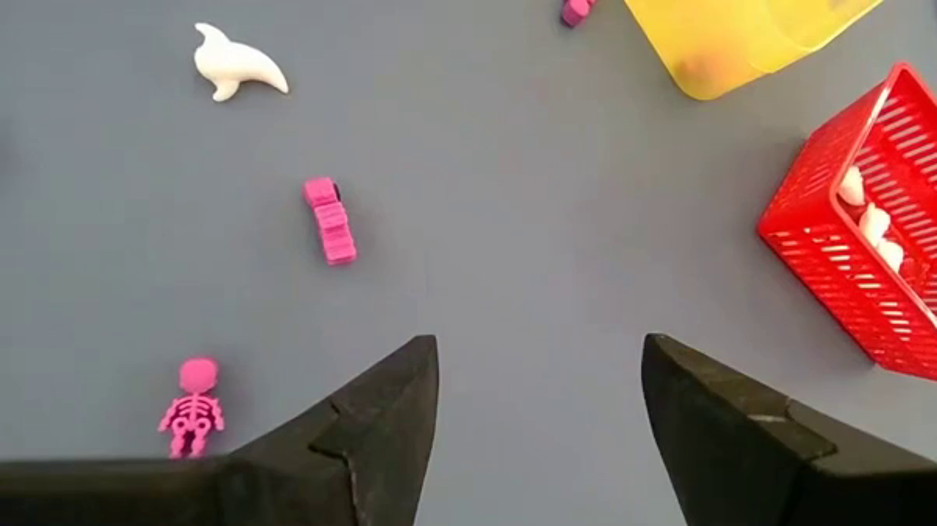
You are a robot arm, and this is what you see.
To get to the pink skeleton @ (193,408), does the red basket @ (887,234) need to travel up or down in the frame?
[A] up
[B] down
[B] down
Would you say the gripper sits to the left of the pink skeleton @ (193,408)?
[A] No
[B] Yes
[A] No
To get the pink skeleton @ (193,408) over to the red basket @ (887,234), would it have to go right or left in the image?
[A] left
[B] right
[B] right
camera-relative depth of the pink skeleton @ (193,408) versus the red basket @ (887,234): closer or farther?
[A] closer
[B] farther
[A] closer
